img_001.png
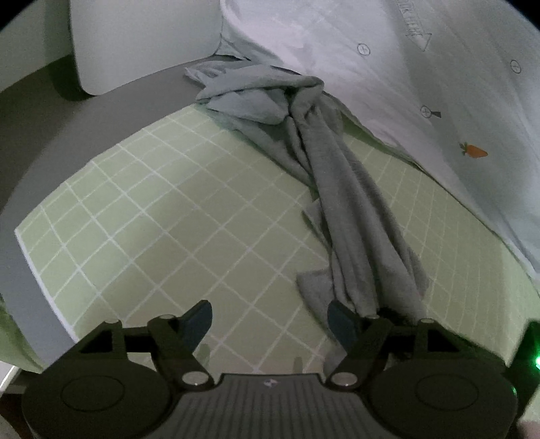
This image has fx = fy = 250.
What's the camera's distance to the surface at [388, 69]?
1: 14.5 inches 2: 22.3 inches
1: 14.5 inches

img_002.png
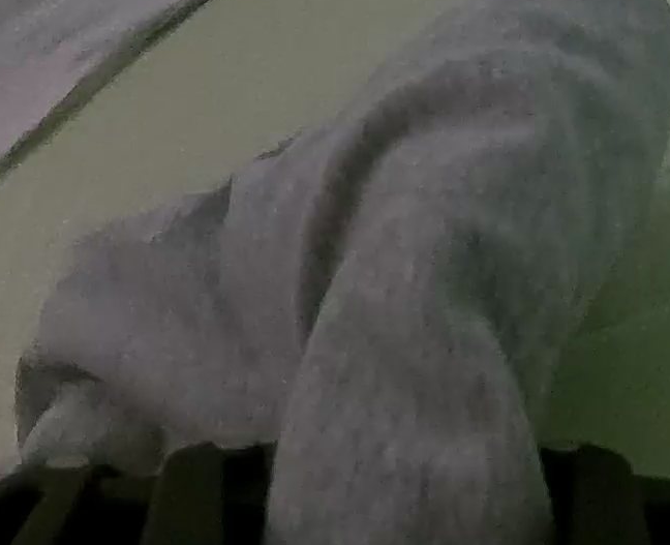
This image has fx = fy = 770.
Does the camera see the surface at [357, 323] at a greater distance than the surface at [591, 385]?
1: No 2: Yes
1: No

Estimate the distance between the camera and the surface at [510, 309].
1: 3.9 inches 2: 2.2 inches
1: 3.9 inches

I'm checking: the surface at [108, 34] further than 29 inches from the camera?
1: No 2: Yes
1: No

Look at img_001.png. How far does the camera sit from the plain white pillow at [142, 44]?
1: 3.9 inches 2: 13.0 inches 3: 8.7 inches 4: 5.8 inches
2: 13.0 inches

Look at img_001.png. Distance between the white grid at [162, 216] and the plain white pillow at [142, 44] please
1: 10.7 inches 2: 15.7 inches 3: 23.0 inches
2: 15.7 inches

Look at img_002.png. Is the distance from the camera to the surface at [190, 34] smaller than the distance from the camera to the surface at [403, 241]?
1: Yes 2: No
2: No

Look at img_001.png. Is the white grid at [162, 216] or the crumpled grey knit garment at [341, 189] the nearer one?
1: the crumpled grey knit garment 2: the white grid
2: the white grid

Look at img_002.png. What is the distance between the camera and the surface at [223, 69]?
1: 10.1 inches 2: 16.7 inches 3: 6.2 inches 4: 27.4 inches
2: 16.7 inches

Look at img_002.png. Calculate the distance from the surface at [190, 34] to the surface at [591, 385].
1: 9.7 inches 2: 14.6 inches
2: 14.6 inches

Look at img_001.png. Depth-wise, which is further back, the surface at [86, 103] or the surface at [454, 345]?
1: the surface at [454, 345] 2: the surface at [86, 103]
2: the surface at [86, 103]

